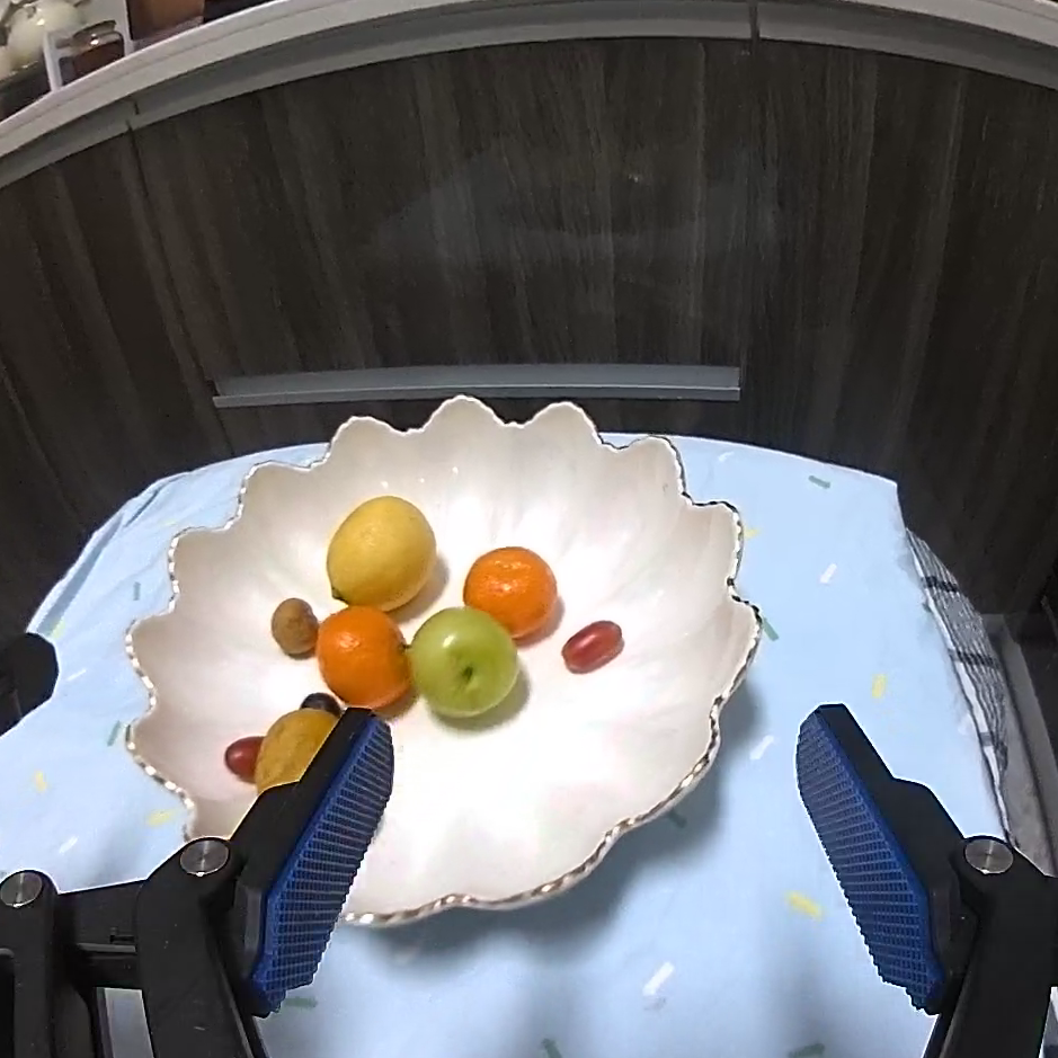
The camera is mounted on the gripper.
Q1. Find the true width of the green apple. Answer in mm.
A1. 45 mm

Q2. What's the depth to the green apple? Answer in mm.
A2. 283 mm

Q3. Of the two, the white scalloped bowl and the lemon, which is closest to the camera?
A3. the white scalloped bowl

